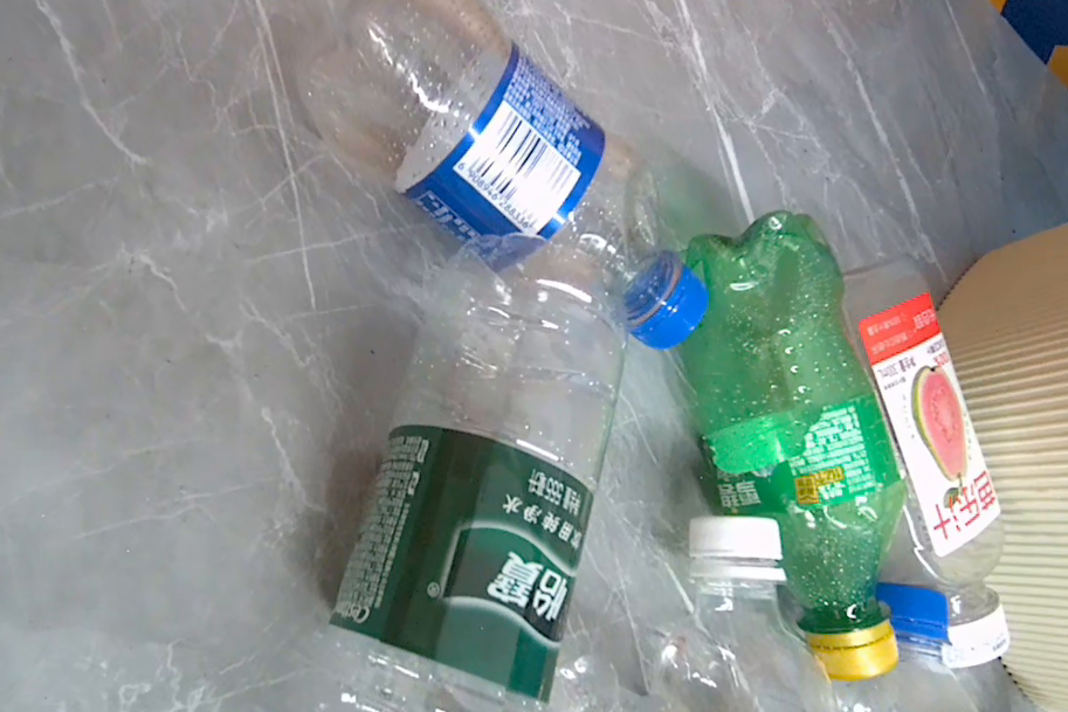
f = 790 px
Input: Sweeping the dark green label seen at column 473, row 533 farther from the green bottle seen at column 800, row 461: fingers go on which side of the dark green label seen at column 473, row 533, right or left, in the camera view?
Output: right
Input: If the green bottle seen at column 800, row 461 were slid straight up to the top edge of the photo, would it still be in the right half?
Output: yes
